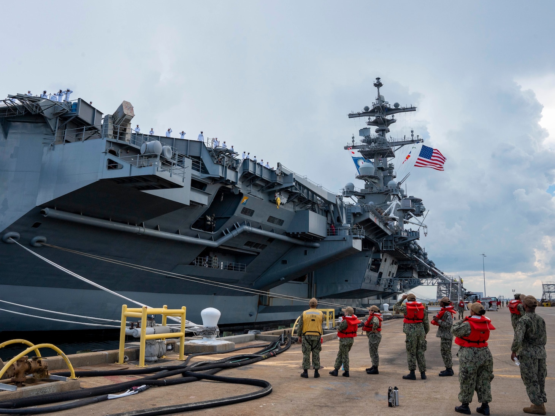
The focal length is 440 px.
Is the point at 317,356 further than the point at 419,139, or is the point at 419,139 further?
the point at 419,139

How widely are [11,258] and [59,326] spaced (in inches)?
129

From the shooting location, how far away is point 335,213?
2700 cm

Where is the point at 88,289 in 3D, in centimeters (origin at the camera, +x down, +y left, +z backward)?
(290, 671, -1574)

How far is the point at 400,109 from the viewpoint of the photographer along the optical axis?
134ft

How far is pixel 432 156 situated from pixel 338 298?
1302cm

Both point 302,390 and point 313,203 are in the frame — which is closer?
point 302,390

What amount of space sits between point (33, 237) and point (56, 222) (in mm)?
797

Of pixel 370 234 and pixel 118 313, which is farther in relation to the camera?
pixel 370 234

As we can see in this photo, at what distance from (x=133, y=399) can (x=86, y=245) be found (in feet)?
37.2

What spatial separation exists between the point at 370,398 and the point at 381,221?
27061mm

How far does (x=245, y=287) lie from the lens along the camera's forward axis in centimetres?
2412

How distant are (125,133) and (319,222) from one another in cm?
1299

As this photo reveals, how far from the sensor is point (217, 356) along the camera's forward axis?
835 centimetres

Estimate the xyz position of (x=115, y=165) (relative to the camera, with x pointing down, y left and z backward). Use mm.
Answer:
(-1251, 4731, -12945)

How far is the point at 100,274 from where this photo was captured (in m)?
15.9

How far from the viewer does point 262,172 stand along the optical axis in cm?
2027

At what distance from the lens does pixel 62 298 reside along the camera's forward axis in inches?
593

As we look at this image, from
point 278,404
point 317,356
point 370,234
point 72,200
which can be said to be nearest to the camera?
point 278,404

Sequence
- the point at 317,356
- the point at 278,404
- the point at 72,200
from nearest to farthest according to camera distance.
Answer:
the point at 278,404
the point at 317,356
the point at 72,200

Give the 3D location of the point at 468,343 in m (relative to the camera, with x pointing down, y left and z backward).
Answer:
(1.49, -2.09, -4.84)

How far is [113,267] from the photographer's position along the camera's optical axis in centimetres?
1608

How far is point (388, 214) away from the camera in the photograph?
3697cm
